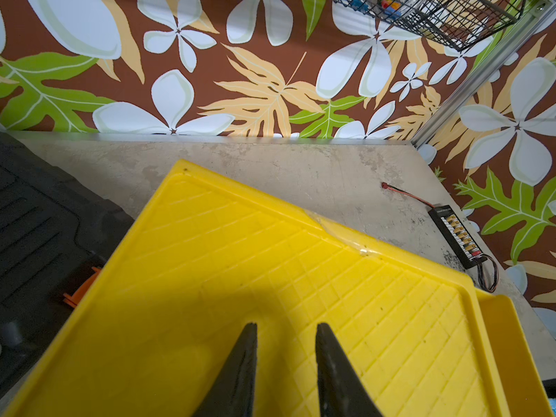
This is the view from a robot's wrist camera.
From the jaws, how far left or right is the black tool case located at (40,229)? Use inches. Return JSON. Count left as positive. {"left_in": 8.9}
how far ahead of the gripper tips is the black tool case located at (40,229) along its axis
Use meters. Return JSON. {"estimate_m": 0.118}
